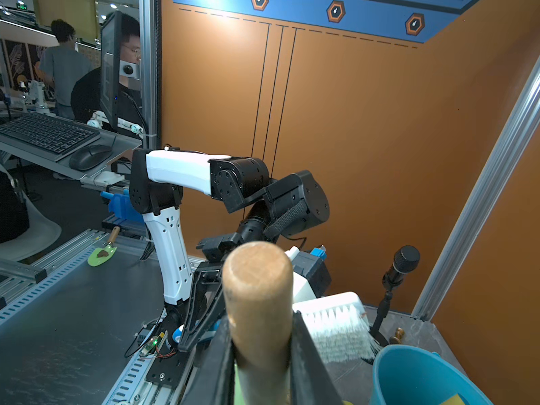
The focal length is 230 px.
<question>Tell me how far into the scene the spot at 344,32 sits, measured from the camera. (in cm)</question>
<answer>About 58.9 cm.</answer>
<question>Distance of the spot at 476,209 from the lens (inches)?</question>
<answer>About 27.3 in.</answer>
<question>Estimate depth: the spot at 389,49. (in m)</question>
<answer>About 0.593 m.</answer>
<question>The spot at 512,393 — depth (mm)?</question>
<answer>About 556 mm.</answer>
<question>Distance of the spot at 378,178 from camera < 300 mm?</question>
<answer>No.</answer>
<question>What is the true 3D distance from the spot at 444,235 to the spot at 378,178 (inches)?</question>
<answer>About 11.4 in.</answer>
